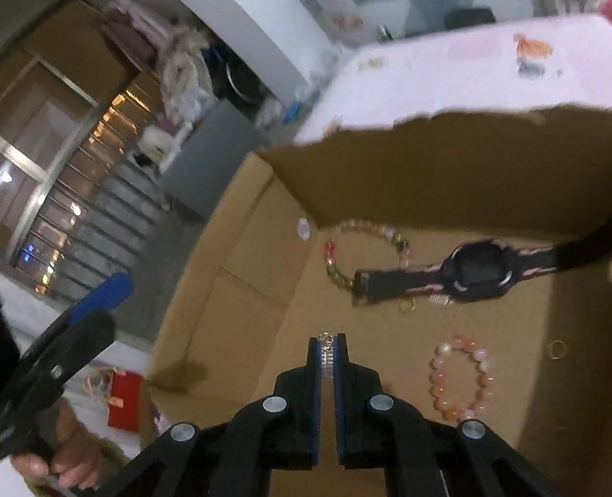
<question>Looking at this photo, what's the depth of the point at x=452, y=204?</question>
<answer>0.20 m</answer>
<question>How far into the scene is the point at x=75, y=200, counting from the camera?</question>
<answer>1.83 m</answer>
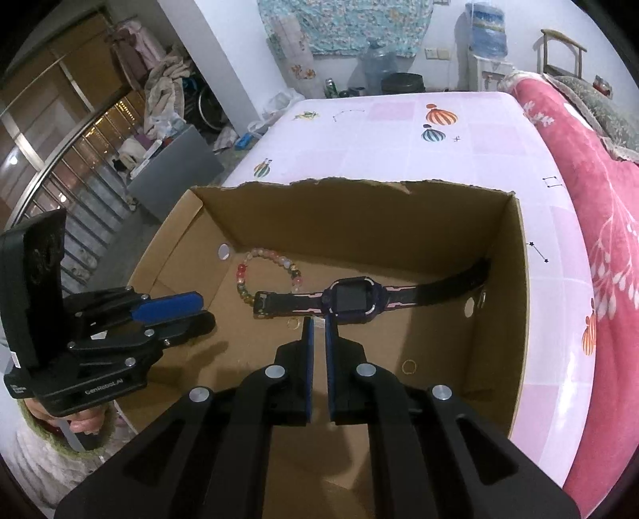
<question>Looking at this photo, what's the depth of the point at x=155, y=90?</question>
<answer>1.23 m</answer>
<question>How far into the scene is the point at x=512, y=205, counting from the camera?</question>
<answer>0.11 m</answer>
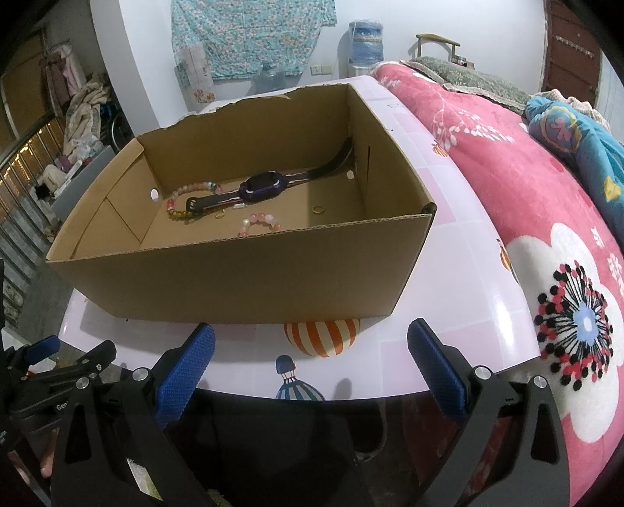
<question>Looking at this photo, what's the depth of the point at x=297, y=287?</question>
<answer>0.13 m</answer>
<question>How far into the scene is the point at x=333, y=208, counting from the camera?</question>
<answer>0.25 m</answer>
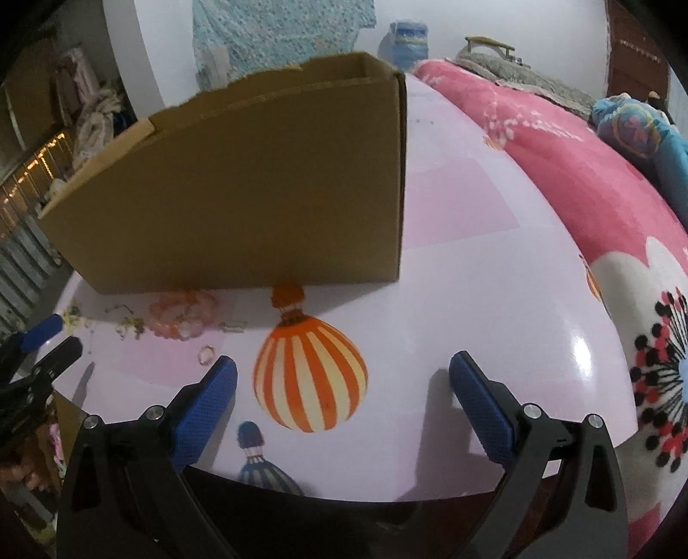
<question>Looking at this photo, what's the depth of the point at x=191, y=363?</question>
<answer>0.14 m</answer>
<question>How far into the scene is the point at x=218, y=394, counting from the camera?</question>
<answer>0.09 m</answer>
